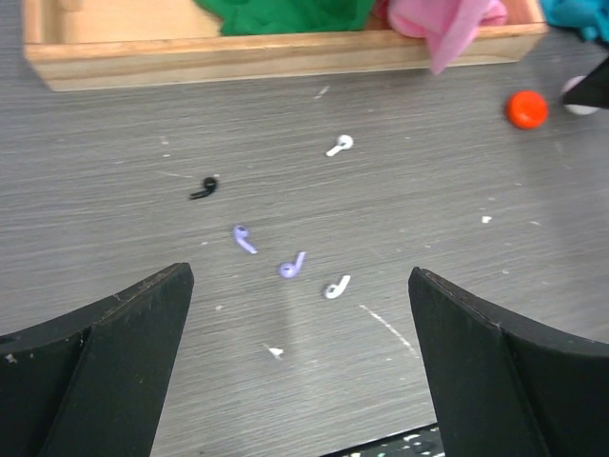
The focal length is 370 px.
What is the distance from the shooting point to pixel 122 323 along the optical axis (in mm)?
93

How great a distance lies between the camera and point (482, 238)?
0.421m

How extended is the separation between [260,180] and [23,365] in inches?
13.52

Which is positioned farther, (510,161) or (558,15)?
(558,15)

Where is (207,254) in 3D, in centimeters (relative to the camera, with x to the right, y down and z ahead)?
(-9.6, 2.5, 36.8)

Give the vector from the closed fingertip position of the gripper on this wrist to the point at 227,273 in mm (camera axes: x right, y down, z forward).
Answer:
(-73, 26, 218)

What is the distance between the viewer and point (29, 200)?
0.353 metres

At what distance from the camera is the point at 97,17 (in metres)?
0.405

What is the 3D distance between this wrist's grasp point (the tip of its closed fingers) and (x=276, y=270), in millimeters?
228

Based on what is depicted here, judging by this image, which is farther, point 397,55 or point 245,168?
point 397,55

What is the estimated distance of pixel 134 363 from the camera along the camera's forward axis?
9.9 cm

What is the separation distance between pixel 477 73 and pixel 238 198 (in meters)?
0.349

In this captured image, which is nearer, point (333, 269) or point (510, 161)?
point (333, 269)

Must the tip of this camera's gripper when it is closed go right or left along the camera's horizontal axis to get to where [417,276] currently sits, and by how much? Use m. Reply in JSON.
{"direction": "right", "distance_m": 0.044}

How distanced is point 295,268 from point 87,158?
23.7 centimetres

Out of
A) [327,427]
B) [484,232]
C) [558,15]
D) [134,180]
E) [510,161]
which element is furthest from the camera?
[558,15]

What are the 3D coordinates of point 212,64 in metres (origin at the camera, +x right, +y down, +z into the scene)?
(-0.096, -0.172, 0.386)

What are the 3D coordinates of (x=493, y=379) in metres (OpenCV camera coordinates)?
(0.043, 0.034, 0.083)

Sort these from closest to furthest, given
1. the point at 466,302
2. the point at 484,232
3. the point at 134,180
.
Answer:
the point at 466,302, the point at 134,180, the point at 484,232

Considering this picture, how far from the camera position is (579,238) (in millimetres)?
443

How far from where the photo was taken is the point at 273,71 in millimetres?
419

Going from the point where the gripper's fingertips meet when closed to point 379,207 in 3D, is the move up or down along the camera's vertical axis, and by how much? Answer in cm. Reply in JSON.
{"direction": "up", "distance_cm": 4.2}

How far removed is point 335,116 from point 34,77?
0.321m

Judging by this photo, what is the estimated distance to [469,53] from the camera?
453 mm

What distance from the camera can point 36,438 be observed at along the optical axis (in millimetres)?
67

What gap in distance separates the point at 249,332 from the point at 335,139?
0.228m

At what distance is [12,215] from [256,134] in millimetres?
248
